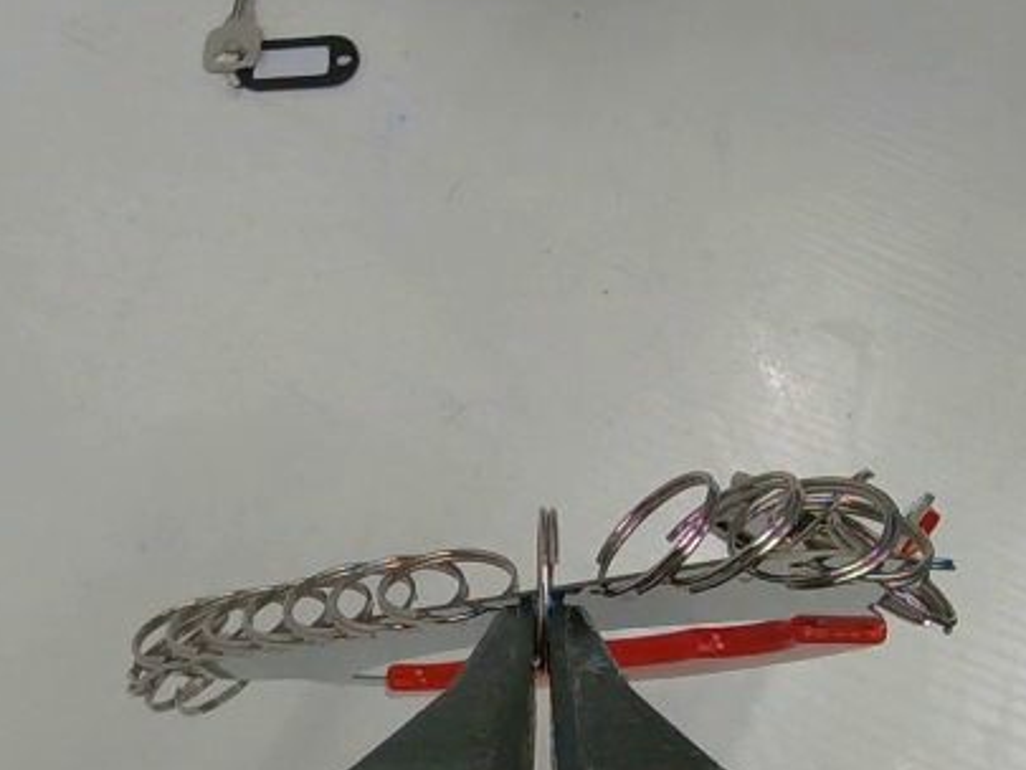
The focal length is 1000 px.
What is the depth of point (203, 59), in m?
0.384
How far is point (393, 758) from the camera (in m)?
0.089
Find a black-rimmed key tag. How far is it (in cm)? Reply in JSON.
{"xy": [307, 59], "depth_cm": 38.0}
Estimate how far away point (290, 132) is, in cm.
37.5
